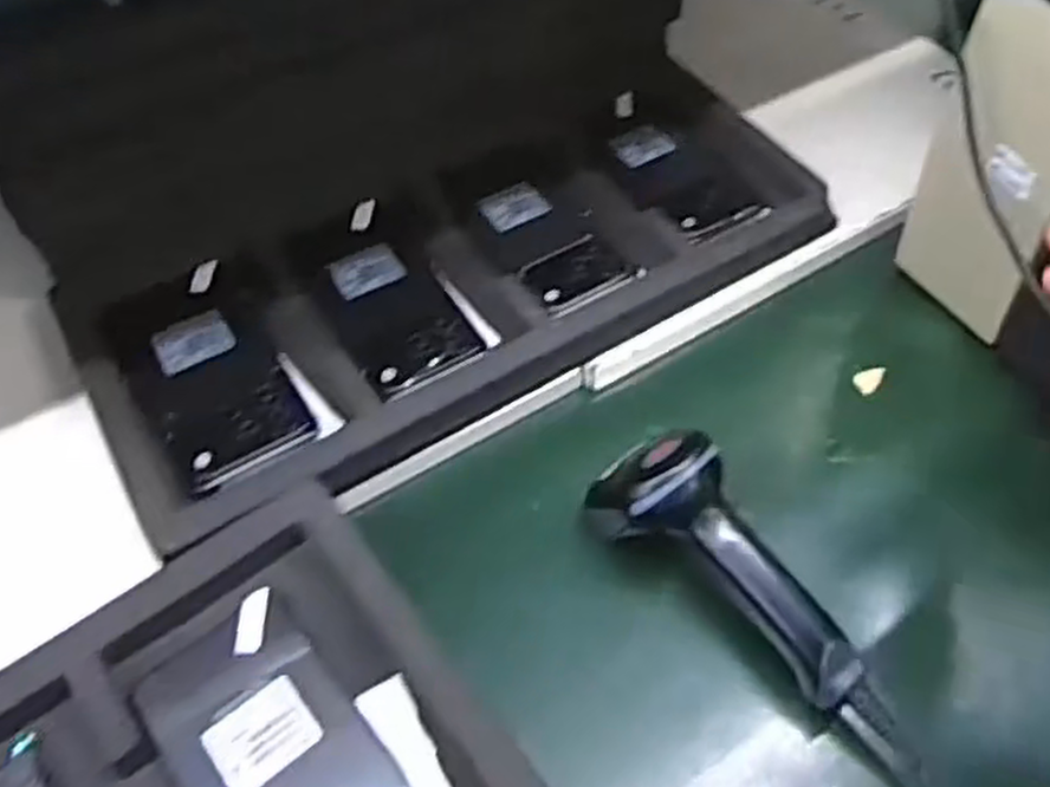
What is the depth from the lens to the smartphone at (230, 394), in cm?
55.5
